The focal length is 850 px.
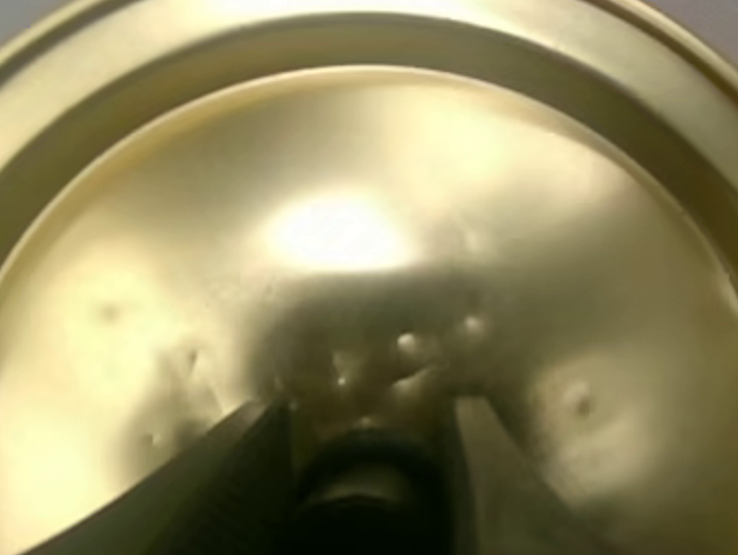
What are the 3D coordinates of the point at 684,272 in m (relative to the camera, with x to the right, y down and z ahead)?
(0.054, -0.001, 0.141)

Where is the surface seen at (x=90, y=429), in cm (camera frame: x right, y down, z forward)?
(-4.6, 2.5, 14.8)

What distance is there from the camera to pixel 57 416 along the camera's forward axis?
0.149 metres

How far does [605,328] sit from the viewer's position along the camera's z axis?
0.141 metres

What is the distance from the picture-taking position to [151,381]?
146mm

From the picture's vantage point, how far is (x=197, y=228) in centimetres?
14.6

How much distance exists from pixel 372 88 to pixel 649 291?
0.192 feet

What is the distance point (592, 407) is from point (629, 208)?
34 mm

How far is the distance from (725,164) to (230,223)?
8.3 cm

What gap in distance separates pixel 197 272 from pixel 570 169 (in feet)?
0.214

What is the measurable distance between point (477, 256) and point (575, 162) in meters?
0.023

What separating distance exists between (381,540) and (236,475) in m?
0.022

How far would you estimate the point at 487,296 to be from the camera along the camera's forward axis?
0.143 m

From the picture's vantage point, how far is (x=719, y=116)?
0.440 feet

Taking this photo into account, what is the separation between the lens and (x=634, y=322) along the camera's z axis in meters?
0.141

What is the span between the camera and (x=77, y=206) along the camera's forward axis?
5.84 inches

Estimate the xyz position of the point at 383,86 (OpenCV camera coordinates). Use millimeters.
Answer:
(3, -33, 144)

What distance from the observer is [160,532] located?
87 mm
